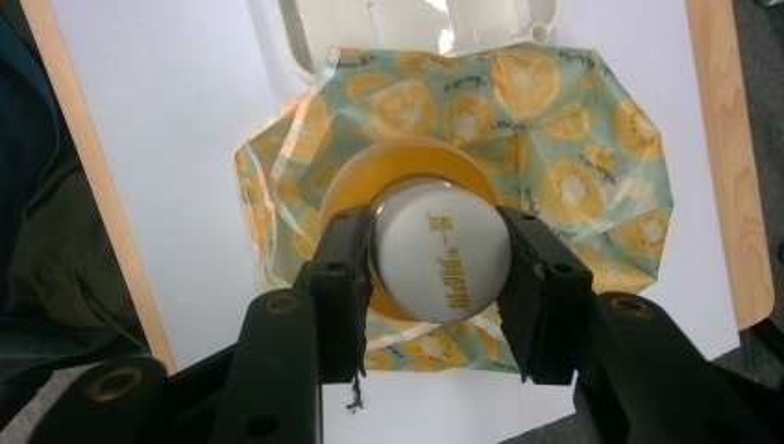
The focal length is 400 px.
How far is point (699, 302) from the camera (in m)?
0.39
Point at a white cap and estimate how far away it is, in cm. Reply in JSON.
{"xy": [442, 246], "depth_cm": 8.9}
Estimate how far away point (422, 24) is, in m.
0.31
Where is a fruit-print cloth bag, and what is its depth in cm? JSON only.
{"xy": [529, 104], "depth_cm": 27.3}
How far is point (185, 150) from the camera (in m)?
0.30
